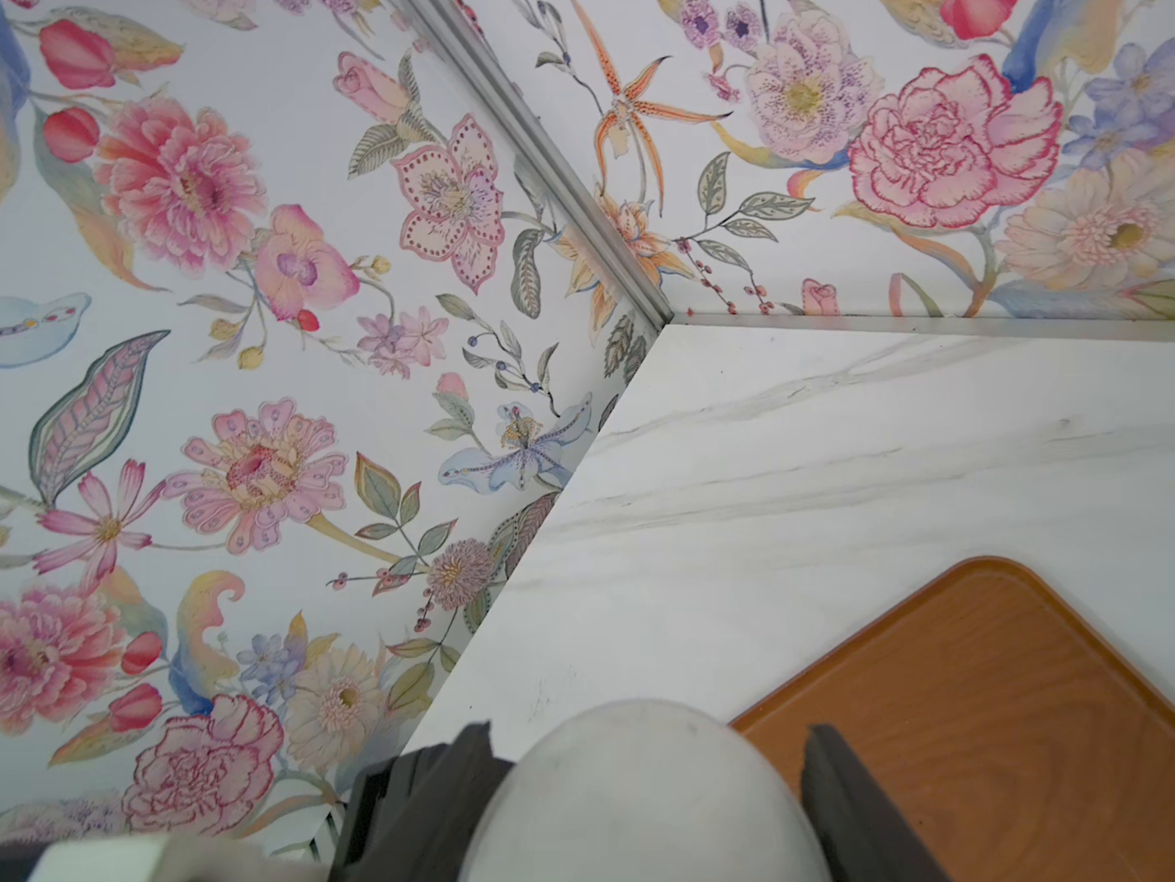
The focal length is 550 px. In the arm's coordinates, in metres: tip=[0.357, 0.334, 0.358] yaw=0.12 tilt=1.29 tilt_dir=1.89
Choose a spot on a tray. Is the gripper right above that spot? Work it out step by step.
Tray: at (1108, 839)
Spot straight below the gripper: (651, 768)
Error right in the image ≈ 0.069 m
Error up in the image ≈ 0.040 m, after correcting for the viewing angle (in raw pixels, the point is below the landing spot)
Image right, in the arm's axes = (cos(yaw), sin(yaw)) = (cos(0.12), sin(0.12)) = (0.993, 0.120)
Image up, in the arm's axes = (-sin(yaw), cos(yaw)) = (-0.120, 0.993)
Move = error right * image right + error up * image up = 0.069 * (0.993, 0.120) + 0.040 * (-0.120, 0.993) = (0.064, 0.048) m
New position = tip + move = (0.357, 0.334) + (0.064, 0.048) = (0.421, 0.382) m
Distance to move = sqrt(0.064^2 + 0.048^2) = 0.080 m
Lined up (within 0.02 m)? 0.080 >= 0.02, so no
